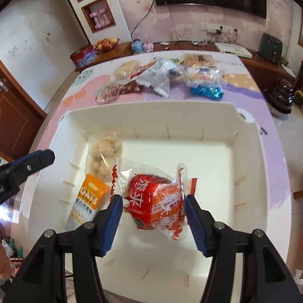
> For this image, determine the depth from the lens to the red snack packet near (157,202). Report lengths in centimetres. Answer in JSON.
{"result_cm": 9.6}
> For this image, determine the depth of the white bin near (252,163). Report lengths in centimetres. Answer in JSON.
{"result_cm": 14.8}
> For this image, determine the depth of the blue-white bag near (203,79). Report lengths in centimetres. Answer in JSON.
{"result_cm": 26.1}
